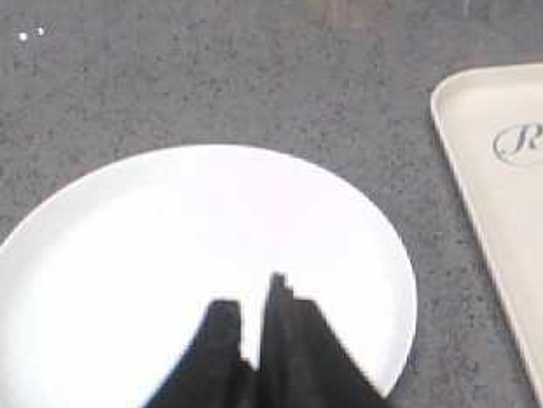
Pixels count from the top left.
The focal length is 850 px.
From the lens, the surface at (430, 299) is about 383 mm away.
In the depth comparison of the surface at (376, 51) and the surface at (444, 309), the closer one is the surface at (444, 309).
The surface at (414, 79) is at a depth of 500 mm.
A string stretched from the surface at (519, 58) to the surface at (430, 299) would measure 196 mm.
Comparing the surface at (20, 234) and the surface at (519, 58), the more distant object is the surface at (519, 58).
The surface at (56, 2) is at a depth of 585 mm.
